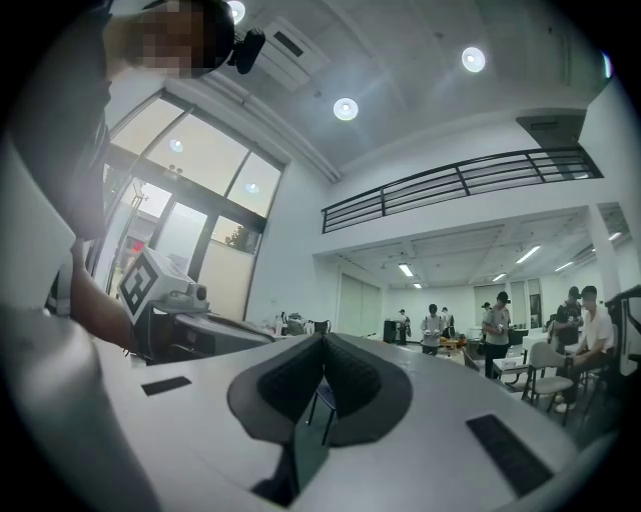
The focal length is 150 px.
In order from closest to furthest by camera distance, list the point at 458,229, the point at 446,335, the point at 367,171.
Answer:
the point at 458,229
the point at 367,171
the point at 446,335

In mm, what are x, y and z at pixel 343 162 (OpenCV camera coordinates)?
(684, -2989, 4353)

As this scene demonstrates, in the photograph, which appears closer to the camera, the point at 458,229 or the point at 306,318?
the point at 458,229

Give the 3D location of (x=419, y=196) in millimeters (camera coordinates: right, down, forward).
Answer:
(2047, -1248, 2730)

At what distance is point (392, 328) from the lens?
280.37 inches

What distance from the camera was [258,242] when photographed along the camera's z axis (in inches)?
130.79

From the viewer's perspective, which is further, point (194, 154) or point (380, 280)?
point (380, 280)

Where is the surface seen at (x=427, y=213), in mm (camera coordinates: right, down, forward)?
(1907, -766, 2354)

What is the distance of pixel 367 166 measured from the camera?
13.381 feet

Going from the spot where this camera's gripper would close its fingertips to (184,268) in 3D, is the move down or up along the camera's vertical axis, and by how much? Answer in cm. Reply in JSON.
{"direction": "down", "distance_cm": 17.6}

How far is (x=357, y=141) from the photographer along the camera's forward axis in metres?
3.598

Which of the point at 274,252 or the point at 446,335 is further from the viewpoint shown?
the point at 446,335

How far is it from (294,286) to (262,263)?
0.981 m

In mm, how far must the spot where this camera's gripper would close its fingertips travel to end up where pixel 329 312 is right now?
4605

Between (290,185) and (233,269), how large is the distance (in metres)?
2.570

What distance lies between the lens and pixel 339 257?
4.880m

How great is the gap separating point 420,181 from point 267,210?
3.648 metres

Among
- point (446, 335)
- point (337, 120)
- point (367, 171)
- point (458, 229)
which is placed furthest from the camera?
point (446, 335)

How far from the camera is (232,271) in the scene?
280.1 cm

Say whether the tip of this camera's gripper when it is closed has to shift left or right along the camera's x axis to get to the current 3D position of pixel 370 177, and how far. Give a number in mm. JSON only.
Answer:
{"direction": "right", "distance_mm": 1363}

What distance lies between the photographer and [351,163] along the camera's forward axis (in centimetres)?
431.4

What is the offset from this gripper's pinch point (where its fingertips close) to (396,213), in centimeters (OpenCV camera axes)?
(150.4, -90.5, 269.2)

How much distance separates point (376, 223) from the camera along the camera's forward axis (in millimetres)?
3030

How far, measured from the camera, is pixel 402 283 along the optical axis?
6947 mm

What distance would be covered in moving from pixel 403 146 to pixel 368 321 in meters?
6.914

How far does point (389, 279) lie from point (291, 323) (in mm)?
5653

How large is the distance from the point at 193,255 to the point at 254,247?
4.228 ft
